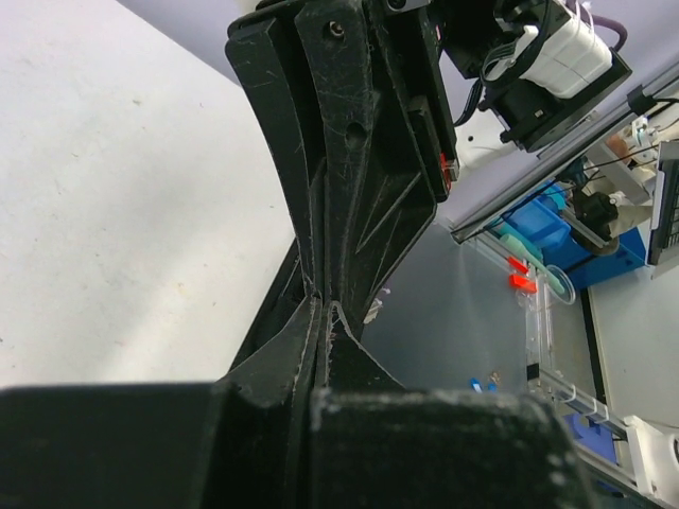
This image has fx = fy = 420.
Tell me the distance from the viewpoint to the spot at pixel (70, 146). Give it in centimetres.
That's 54.9 cm.
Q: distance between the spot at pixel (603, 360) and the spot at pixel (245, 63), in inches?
It comes to 116.2 in.
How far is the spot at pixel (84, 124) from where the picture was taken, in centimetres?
It's roughly 57.4 cm from the lens.
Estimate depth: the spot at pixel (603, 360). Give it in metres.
About 2.501 m.
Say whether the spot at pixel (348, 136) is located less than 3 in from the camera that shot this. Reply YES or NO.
NO.
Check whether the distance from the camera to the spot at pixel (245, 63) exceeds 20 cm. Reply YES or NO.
NO.
